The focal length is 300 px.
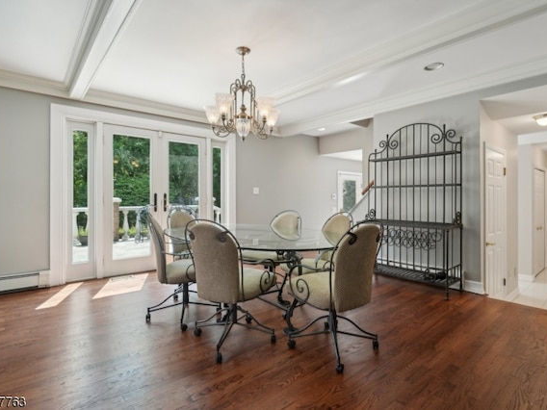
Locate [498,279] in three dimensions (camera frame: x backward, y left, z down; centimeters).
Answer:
(-369, -278, 92)

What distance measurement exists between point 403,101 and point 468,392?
3.25m

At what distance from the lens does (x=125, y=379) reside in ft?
5.87

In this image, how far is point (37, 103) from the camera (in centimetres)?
359

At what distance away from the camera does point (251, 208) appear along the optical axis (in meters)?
5.49

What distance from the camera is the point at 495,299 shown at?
3100mm

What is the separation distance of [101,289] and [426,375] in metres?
3.42

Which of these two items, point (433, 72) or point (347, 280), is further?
point (433, 72)

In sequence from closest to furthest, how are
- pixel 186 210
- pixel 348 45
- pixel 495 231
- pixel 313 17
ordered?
pixel 313 17
pixel 348 45
pixel 495 231
pixel 186 210

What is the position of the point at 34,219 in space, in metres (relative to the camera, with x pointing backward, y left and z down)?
(-3.60, 2.76, 0.17)

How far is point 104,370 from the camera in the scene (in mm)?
1888

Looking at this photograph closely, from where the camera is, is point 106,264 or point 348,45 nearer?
point 348,45

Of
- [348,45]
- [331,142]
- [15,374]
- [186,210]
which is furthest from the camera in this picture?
[331,142]

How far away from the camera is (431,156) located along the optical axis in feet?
11.6

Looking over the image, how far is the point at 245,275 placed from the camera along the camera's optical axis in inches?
96.7

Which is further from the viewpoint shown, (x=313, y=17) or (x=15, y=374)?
(x=313, y=17)

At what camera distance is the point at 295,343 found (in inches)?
85.7

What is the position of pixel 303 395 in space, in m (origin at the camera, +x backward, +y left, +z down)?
(-1.63, -0.16, 1.02)

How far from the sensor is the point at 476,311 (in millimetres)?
2786

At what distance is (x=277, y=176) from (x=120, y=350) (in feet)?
13.8

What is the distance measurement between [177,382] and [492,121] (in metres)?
4.26

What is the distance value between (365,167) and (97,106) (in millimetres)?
4081

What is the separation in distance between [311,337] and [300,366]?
416 millimetres
